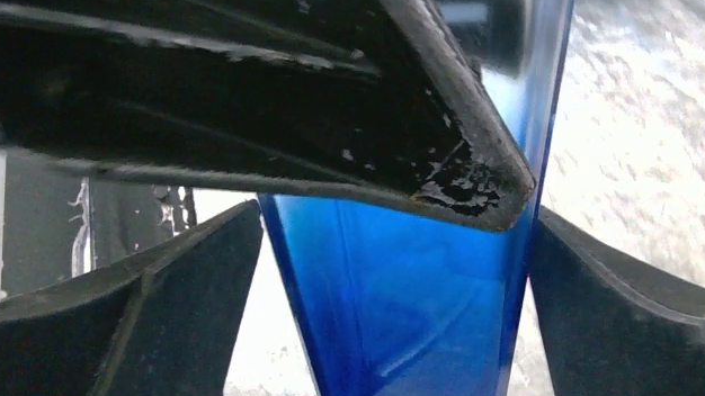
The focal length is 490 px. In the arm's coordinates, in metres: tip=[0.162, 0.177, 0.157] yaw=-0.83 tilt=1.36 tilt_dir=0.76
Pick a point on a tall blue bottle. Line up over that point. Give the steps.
Tall blue bottle: at (404, 282)
Spot straight below the gripper: (389, 215)
Offset right in the picture ≈ 0.005 m
Offset up in the picture ≈ -0.024 m
Picture right, in the arm's axes = (cos(yaw), sin(yaw)) = (cos(-0.83), sin(-0.83)) = (0.675, -0.738)
Picture up, in the arm's axes = (-sin(yaw), cos(yaw)) = (0.738, 0.675)
Move = offset right * picture right + offset up * picture up = 0.005 * (0.675, -0.738) + (-0.024) * (0.738, 0.675) = (-0.014, -0.020) m
New position = tip + move = (0.162, 0.177) + (-0.014, -0.020) = (0.148, 0.157) m
Distance to move = sqrt((-0.014)^2 + (-0.020)^2) = 0.024 m
Already lined up (within 0.02 m)? 0.024 >= 0.02, so no
